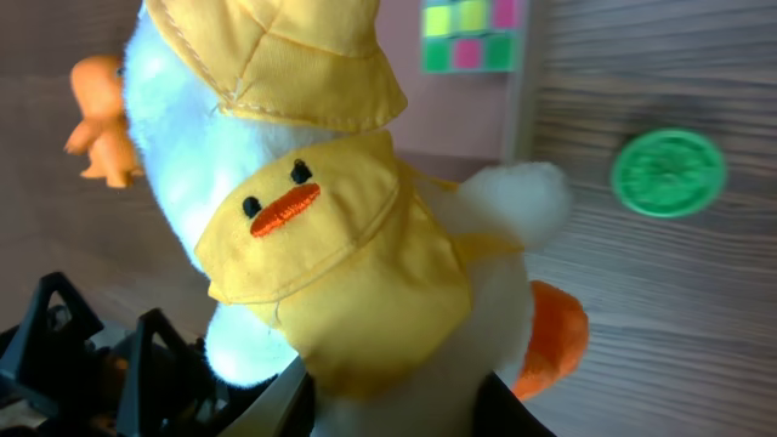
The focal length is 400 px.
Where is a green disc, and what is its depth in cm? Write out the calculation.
Location: (668, 172)
Edges: (668, 129), (668, 217)
Apparent size = 217 − 129 = 88 px
True size ≈ 5.0 cm
Distance = focal length × true size / apparent size = 400 × 5.0 / 88 = 22.7 cm
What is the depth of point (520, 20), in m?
0.196
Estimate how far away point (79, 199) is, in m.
0.624
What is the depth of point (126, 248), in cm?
60.1
